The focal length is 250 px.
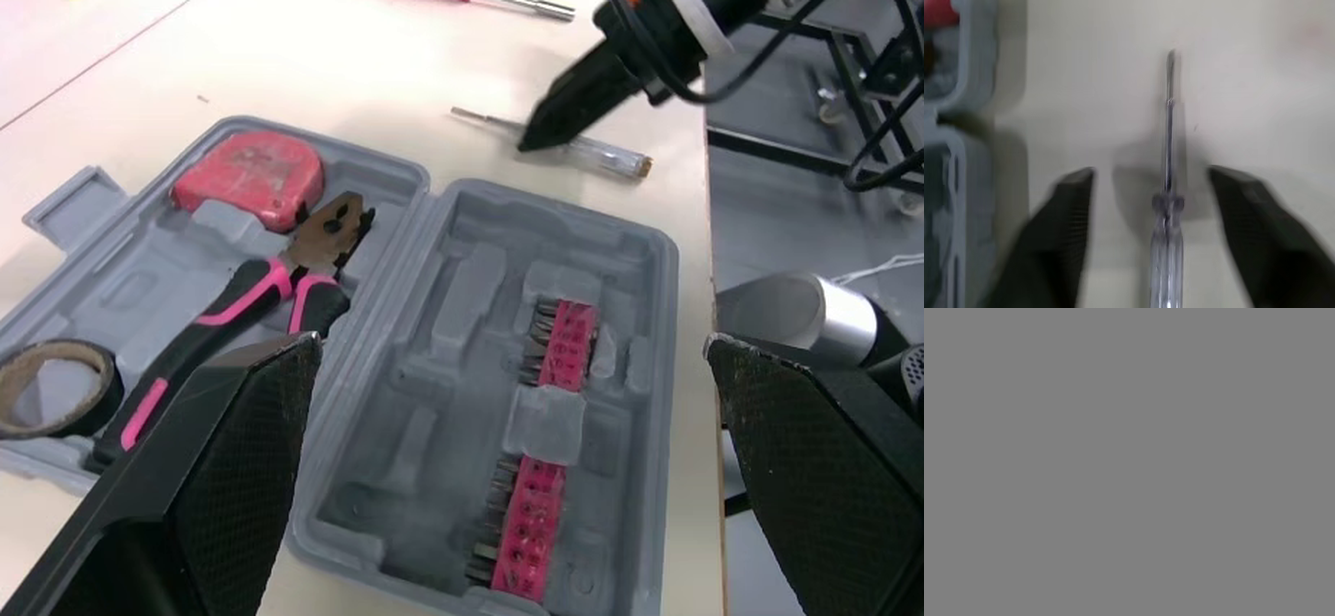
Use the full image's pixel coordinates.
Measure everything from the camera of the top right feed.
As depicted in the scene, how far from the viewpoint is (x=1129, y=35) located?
114mm

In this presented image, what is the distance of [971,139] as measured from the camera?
4.39 inches

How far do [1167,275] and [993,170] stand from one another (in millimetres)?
93

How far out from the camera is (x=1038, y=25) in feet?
0.394

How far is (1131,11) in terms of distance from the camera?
0.114m

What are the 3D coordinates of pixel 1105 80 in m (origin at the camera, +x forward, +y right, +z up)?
(0.115, -0.011, 0.035)

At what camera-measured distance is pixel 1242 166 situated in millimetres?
100

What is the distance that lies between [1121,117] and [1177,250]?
0.196 feet

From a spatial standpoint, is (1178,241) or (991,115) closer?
(1178,241)

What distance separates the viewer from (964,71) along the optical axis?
11.1 cm

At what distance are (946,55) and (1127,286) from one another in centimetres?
13.6

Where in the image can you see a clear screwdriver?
(1167, 224)

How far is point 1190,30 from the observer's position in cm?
10.9

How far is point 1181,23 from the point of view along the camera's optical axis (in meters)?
0.110

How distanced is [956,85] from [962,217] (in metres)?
0.057

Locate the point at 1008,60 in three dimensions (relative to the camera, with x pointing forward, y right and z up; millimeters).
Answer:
(122, -60, 47)

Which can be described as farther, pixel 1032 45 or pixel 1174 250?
pixel 1032 45
